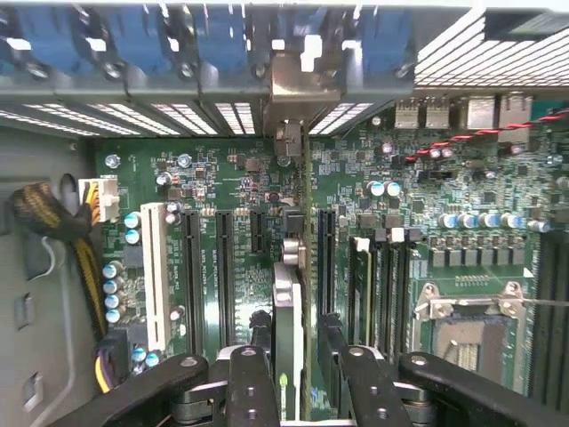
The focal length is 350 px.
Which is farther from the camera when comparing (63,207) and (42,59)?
(63,207)

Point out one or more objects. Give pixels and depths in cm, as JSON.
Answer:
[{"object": "card", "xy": [287, 329], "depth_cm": 13.0}, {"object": "green board", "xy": [462, 230], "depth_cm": 21.9}]

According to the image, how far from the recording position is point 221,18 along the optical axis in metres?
0.083

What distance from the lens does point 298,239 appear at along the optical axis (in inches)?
5.90

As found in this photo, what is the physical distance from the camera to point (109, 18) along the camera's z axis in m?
0.081

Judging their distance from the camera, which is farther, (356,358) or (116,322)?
(116,322)

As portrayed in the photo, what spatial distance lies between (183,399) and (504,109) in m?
0.200

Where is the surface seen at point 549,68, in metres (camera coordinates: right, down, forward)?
(0.112, -0.063, 0.145)

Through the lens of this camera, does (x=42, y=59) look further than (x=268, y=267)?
No

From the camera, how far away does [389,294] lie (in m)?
0.218

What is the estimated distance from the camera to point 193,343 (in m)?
0.215

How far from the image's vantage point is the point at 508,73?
154 millimetres

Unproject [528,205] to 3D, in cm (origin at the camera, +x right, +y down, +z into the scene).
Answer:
(15.6, -0.8, 22.1)

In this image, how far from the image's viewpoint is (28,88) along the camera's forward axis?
0.096 m

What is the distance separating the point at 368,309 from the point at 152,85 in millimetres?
150

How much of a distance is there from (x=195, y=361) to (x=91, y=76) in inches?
3.35

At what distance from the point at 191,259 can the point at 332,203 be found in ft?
0.301

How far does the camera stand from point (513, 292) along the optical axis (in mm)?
225
